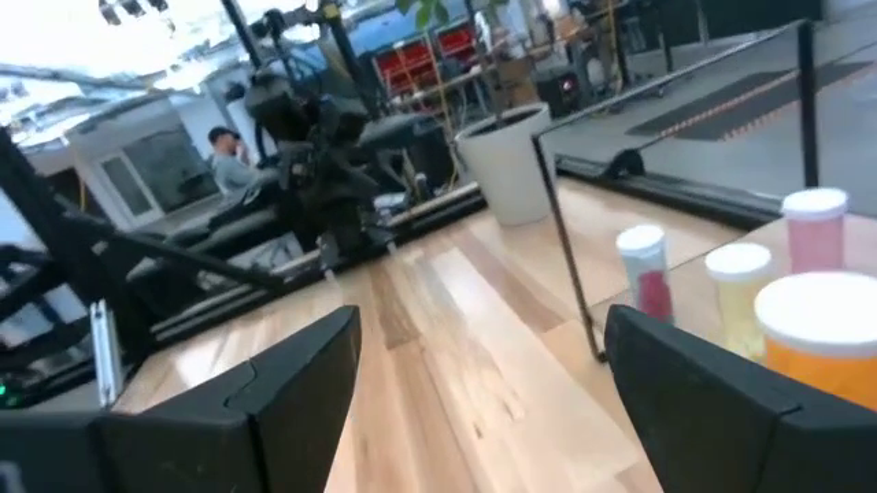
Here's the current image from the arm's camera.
Question: How far must I push the gripper forward so the fingertips line up with the white cap at (814,306)? [cm]
Answer: approx. 5.1 centimeters

Question: Sideways adjustment for the white cap at (814,306)? [cm]
Answer: right by 12.7 centimeters

Question: Give the along-axis distance from the fingertip plane to the small bottle at (814,207). [cm]
Answer: approx. 12.6 centimeters

